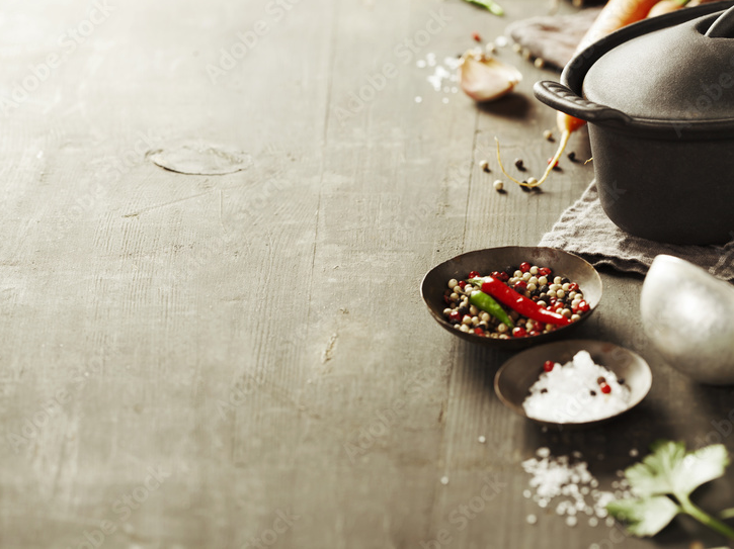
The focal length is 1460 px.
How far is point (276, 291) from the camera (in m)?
0.738
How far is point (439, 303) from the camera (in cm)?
71.0
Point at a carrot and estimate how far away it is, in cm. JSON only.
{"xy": [605, 23], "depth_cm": 87.9}
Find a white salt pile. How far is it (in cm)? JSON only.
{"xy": [576, 392], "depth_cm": 66.1}
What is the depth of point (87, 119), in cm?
87.0
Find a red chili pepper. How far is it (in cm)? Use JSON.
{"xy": [521, 303], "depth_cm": 69.9}
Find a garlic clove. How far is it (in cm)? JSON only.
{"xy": [486, 77], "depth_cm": 86.9}
